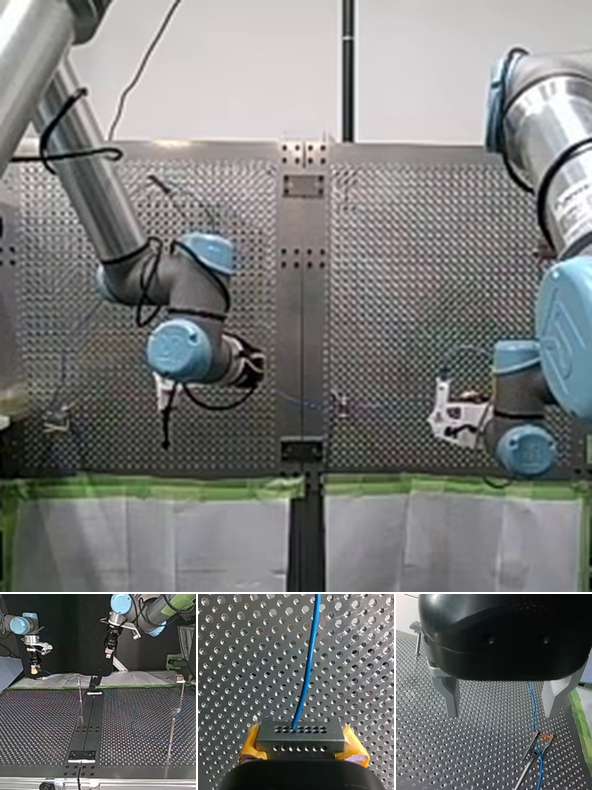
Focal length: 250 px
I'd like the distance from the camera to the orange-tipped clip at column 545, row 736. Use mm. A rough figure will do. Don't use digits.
six hundred forty-nine millimetres

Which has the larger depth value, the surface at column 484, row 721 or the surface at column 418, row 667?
the surface at column 418, row 667

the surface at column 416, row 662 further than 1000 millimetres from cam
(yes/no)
no

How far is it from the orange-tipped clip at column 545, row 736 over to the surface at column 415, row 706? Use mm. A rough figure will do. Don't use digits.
three hundred forty-three millimetres

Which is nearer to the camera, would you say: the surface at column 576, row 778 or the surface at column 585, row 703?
the surface at column 576, row 778

